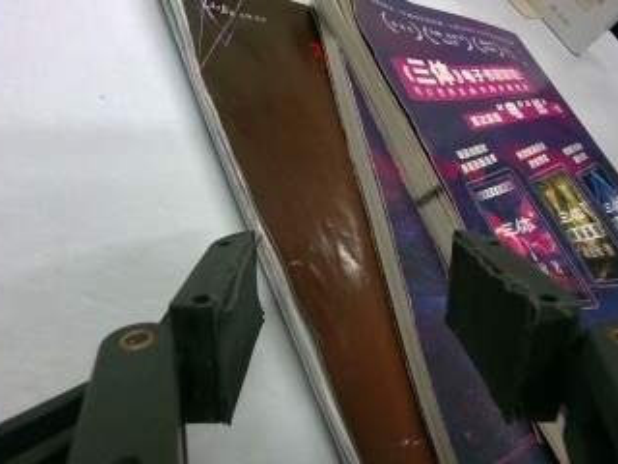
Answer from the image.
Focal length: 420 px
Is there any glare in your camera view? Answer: Yes, light reflects off the glossy brown cover near the middle of the view.
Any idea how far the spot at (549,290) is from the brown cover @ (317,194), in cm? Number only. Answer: 9.6
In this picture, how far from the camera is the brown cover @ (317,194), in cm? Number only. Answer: 15.6
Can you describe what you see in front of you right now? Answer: My two dark gripper jaws are open above some magazines or thin books lying on a white surface. One has a glossy brown cover, and another to its right has a dark blue and purple cover with Chinese text and small pictures. Part of a pale object is visible in the top right corner.
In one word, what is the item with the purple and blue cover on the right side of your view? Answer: Magazine
